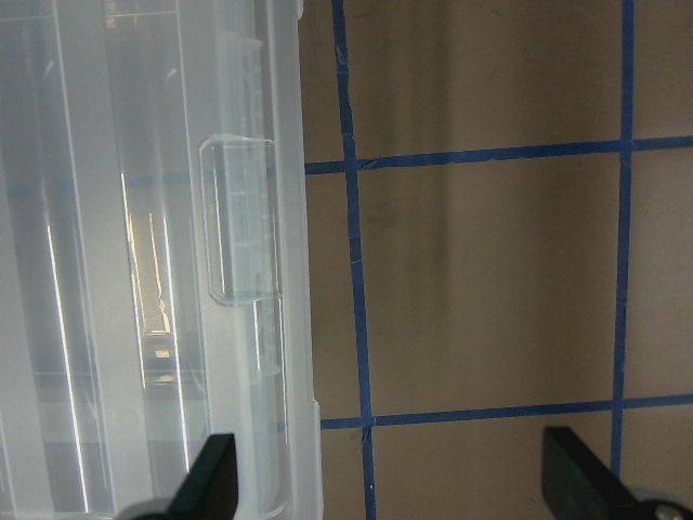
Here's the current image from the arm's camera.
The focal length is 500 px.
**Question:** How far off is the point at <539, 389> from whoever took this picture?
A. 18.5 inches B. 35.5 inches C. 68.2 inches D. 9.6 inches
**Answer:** A

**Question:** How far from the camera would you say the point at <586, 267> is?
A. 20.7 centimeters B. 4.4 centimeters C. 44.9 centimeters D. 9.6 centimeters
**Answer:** C

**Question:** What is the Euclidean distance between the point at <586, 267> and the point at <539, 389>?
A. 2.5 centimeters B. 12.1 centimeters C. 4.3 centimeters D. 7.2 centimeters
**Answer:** B

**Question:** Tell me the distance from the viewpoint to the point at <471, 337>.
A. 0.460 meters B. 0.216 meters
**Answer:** A

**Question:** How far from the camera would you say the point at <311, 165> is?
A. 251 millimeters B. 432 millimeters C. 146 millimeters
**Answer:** B

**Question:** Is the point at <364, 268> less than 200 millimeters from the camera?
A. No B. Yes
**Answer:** A

